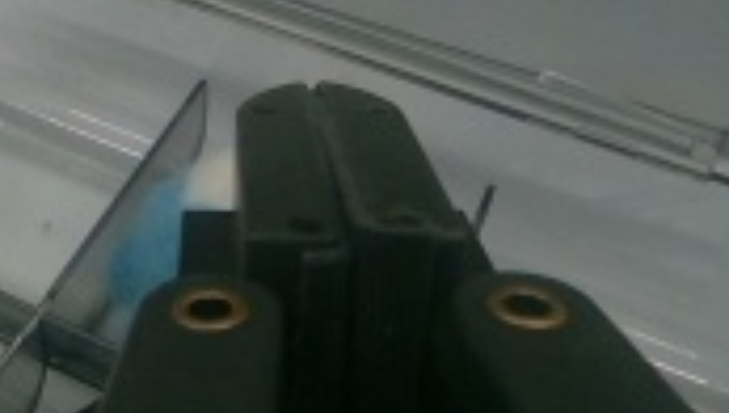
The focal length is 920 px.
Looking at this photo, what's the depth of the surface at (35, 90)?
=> Its depth is about 19.5 cm.
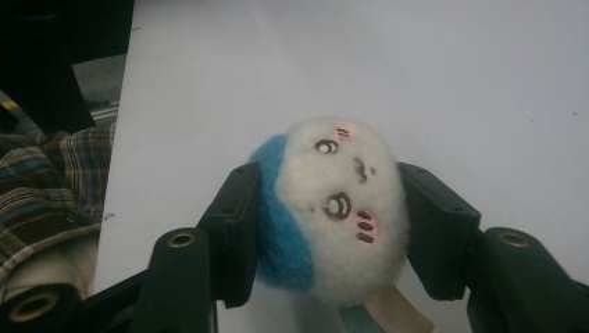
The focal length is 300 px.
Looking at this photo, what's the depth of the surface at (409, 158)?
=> Its depth is about 16.6 cm.
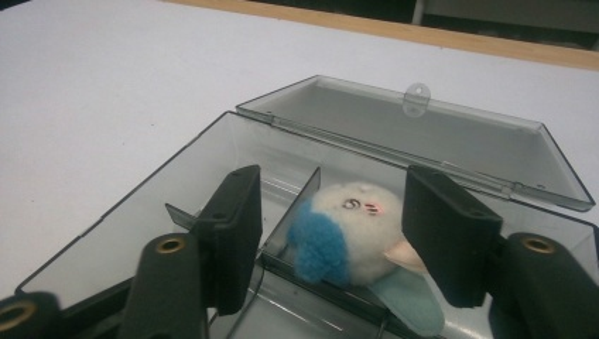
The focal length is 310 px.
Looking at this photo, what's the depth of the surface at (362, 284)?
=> Its depth is about 12.0 cm.
